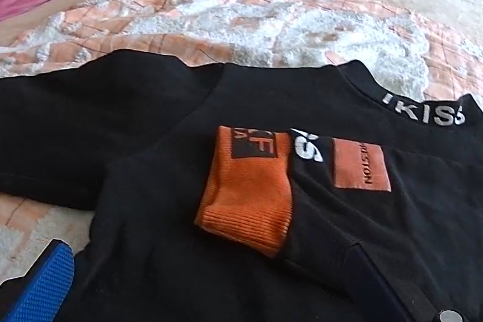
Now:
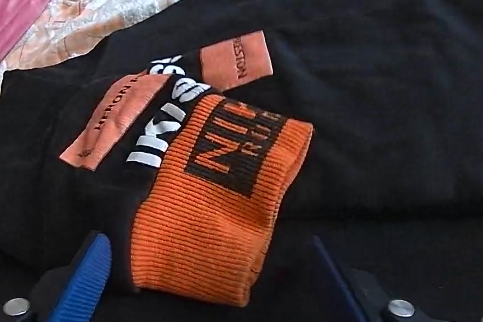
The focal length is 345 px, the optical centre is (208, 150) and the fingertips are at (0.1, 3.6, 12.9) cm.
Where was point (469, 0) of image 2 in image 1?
out of view
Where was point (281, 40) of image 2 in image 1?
[394, 162]
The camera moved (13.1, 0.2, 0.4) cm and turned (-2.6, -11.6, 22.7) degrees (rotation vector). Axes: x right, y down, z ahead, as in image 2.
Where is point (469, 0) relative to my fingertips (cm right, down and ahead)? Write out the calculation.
In image 1: out of view, so can't triangulate
Estimated depth ≈ 15.1 cm
Right of the camera ≈ 16.0 cm
Down from the camera ≈ -9.2 cm
From the fingertips = (right, down, depth) - fingertips = (16.0, -9.2, 15.1) - (0.1, 3.6, 12.9) = (15.9, -12.8, 2.2) cm
Between the fingers? no
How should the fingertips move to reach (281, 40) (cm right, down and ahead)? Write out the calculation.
In image 1: (394, 162)
Lens distortion: too large to triangulate
Estimated depth ≈ 19.8 cm
Right of the camera ≈ 4.4 cm
Down from the camera ≈ -6.7 cm
From the fingertips = (right, down, depth) - fingertips = (4.4, -6.7, 19.8) - (0.1, 3.6, 12.9) = (4.3, -10.3, 6.9) cm
Between the fingers? no
